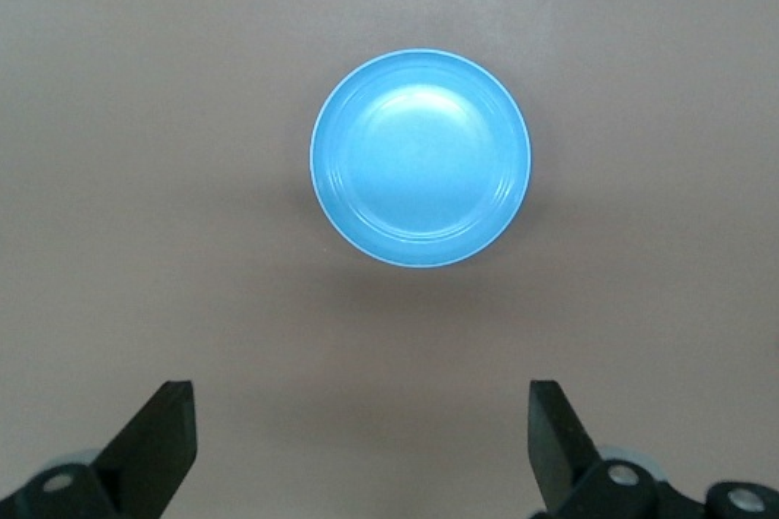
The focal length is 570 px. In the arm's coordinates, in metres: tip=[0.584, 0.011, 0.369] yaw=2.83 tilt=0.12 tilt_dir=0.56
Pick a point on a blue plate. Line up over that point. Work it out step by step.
Blue plate: at (418, 146)
Spot straight below the gripper: (420, 172)
Gap right in the image ≈ -0.002 m
Gap up in the image ≈ 0.025 m
Image right, in the arm's axes = (cos(yaw), sin(yaw)) = (cos(2.83), sin(2.83)) = (-0.952, 0.307)
Image up, in the arm's axes = (-sin(yaw), cos(yaw)) = (-0.307, -0.952)
Move = gap right * image right + gap up * image up = -0.002 * (-0.952, 0.307) + 0.025 * (-0.307, -0.952) = (-0.006, -0.024) m
Goal = tip + move = (0.584, 0.011) + (-0.006, -0.024) = (0.578, -0.013) m
Length of the move = sqrt((-0.006)^2 + (-0.024)^2) = 0.025 m
Already lined up (within 0.02 m)? 0.025 >= 0.02, so no
